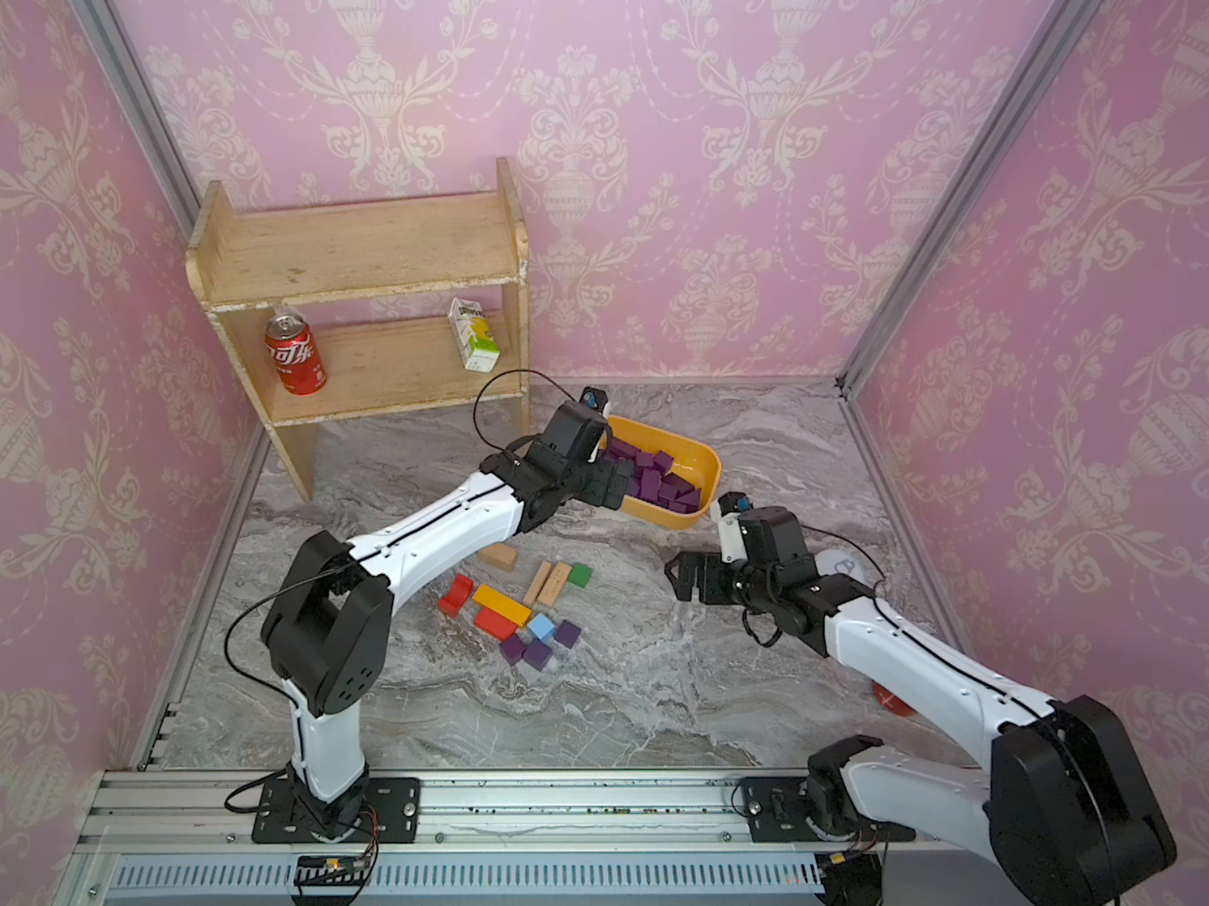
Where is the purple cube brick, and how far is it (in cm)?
(536, 653), 86.2 cm
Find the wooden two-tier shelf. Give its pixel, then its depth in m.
(345, 311), 1.133 m
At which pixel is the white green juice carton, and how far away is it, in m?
(478, 350), 0.905 m
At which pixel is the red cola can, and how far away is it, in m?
(291, 346), 0.839 m
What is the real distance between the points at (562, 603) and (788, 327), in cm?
69.0
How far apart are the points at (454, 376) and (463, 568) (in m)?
0.308
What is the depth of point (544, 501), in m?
0.633
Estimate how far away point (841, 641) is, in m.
0.586
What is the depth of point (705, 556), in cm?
78.4
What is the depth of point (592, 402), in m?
0.772
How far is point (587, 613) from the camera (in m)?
0.924
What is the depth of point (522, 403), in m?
0.942
